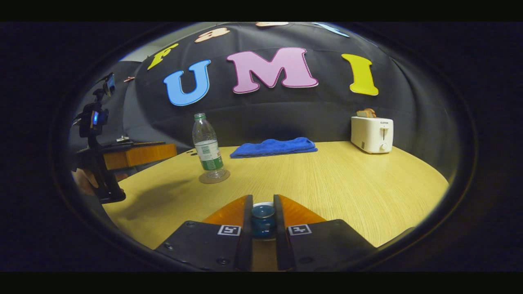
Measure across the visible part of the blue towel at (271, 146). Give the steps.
Physical span ≈ 33.9 cm
Edges: (234, 150), (314, 143)
Apparent span = √((314 - 234)² + (150 - 143)²) = 80 px
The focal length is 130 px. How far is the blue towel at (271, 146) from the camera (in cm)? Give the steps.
Distance = focal length × physical span / apparent span = 130 × 33.9 / 80 = 55.1 cm
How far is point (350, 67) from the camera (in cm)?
37.9
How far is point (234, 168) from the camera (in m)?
0.433
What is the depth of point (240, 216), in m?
0.094
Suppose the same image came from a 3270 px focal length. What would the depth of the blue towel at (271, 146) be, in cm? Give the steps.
Distance = focal length × physical span / apparent span = 3270 × 33.9 / 80 = 1385.7 cm
